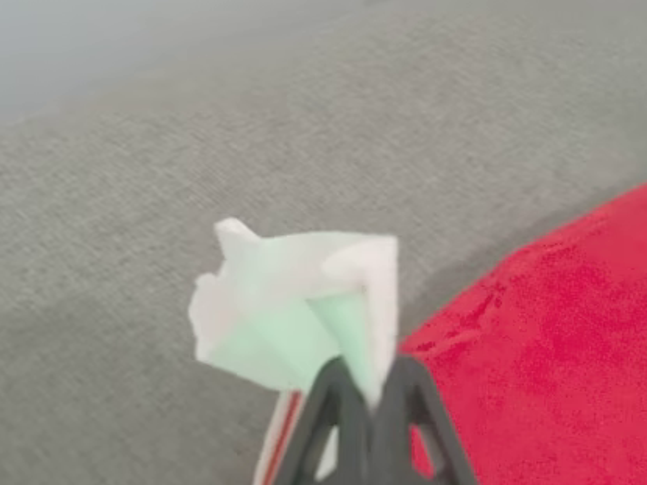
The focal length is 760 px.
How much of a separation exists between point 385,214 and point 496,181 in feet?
0.251

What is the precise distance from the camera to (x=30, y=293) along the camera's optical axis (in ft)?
0.874

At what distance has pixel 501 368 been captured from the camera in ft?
0.986

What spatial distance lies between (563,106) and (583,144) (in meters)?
0.023

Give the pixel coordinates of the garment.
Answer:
(295, 312)

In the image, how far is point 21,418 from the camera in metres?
0.233

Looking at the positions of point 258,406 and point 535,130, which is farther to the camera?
point 535,130

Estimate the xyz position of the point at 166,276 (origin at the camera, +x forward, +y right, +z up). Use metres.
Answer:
(0.287, -0.057, -0.013)

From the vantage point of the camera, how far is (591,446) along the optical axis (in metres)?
0.293

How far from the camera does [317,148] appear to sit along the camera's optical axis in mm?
352

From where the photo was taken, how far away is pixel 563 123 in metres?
0.405

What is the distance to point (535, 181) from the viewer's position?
0.390 meters

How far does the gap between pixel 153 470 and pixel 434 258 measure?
6.05 inches

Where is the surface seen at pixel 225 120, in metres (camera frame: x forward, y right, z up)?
(0.342, -0.041, 0.052)

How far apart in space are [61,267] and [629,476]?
23.0 centimetres

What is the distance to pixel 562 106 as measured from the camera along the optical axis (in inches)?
15.91
